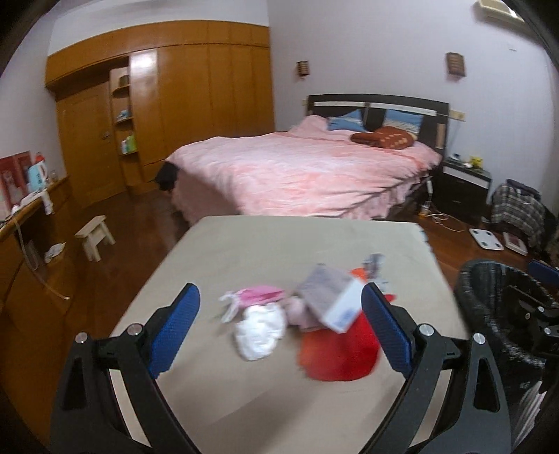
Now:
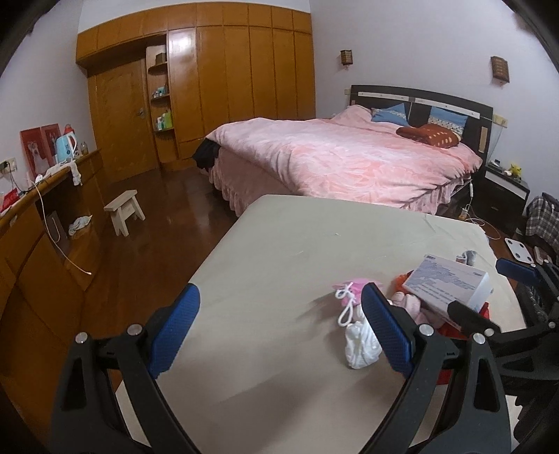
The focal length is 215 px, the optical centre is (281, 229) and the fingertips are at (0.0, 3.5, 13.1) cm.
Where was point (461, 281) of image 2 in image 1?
[336, 285]
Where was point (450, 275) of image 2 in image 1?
[330, 280]
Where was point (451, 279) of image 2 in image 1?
[330, 284]
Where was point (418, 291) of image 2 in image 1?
[304, 295]
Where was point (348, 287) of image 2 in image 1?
[238, 293]
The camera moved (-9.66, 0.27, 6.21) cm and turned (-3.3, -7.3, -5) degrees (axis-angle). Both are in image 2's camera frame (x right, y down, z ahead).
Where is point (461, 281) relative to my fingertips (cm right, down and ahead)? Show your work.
Match in image 1: (336, 285)
Lens distortion: too large to triangulate
Depth: about 14.9 cm
Right of the camera: about 17.5 cm
Down from the camera: about 5.1 cm
From the fingertips = (right, down, depth) - fingertips = (17.5, 5.1, 14.9) - (0.0, 3.5, 13.1) = (17.5, 1.6, 1.8) cm
If I closed now, would that point be between the fingertips? no
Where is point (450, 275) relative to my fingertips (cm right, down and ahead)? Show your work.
Match in image 1: (330, 280)
Lens distortion: too large to triangulate
Depth: about 16.9 cm
Right of the camera: about 17.7 cm
Down from the camera: about 4.8 cm
From the fingertips = (right, down, depth) - fingertips = (17.7, 4.8, 16.9) - (0.0, 3.5, 13.1) = (17.7, 1.3, 3.8) cm
If I closed now, would that point be between the fingertips? no
